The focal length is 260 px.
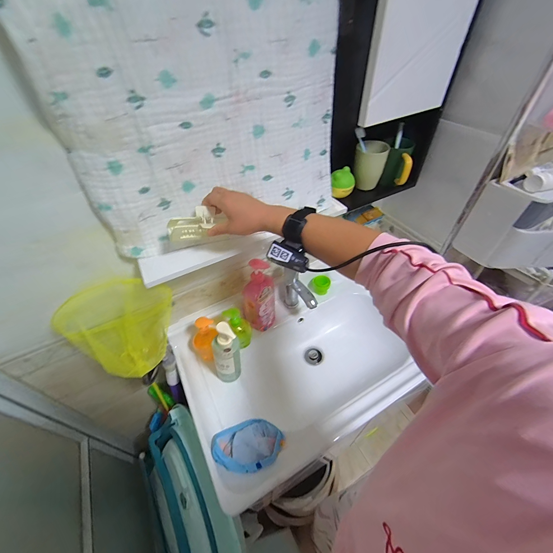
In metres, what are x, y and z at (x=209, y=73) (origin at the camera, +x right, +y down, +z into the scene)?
(-0.108, -0.325, 0.423)

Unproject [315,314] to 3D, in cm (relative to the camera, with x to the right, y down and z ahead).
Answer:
(13.8, 13.4, 92.6)

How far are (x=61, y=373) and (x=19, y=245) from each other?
1.563ft

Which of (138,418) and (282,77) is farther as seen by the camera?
(138,418)

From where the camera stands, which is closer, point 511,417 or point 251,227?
point 511,417

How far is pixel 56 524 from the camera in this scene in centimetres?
63.2

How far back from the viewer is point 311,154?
585 millimetres

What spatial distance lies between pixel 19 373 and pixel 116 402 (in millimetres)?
456

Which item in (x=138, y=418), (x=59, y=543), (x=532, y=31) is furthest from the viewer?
(x=138, y=418)

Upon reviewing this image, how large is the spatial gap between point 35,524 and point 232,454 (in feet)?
1.50

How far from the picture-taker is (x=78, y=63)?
347 mm

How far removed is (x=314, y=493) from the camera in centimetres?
92.0

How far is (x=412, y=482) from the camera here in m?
0.24

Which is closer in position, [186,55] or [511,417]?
[511,417]

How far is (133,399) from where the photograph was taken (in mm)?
1094

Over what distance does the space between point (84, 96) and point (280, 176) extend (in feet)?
1.13

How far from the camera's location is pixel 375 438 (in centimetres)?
132.0

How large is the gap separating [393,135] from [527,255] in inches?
18.32

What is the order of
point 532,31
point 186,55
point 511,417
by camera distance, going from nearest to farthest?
point 511,417 < point 186,55 < point 532,31

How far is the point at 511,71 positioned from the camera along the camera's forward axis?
506mm

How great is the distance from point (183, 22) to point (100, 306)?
0.53m

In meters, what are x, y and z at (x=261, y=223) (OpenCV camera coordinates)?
(-0.025, -0.090, 0.447)

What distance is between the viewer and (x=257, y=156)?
1.715 ft
